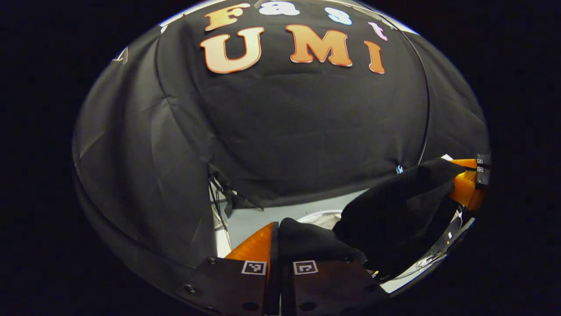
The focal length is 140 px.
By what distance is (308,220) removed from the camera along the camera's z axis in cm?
49.6

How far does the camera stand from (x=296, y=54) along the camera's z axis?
0.475 meters

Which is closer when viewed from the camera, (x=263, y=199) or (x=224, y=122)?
(x=224, y=122)

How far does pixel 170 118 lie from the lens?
0.524 meters

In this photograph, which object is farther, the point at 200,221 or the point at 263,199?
the point at 263,199

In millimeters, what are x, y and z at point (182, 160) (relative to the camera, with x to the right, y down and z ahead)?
(-514, 3, 612)

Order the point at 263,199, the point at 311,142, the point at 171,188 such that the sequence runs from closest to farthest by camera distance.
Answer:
the point at 171,188, the point at 311,142, the point at 263,199

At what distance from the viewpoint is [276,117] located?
692 millimetres

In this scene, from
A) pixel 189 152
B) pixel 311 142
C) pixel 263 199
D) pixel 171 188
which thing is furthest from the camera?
pixel 263 199

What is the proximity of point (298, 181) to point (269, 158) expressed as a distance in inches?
11.90

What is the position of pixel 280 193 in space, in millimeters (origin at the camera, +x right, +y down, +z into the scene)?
(2, 296, 1067)

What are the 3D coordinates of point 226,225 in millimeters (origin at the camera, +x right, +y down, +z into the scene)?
(-412, 571, 923)

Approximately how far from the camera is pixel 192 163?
667mm

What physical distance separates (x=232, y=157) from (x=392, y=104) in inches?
43.00

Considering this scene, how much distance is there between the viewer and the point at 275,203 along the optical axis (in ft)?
3.429

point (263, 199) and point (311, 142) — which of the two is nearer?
point (311, 142)

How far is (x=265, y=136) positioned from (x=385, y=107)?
76.6 cm

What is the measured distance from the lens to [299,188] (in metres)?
1.037

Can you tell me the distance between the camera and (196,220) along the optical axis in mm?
654

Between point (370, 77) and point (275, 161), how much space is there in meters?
0.810

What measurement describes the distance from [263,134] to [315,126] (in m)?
0.290

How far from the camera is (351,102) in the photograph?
620 mm

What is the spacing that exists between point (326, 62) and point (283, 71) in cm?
21.9
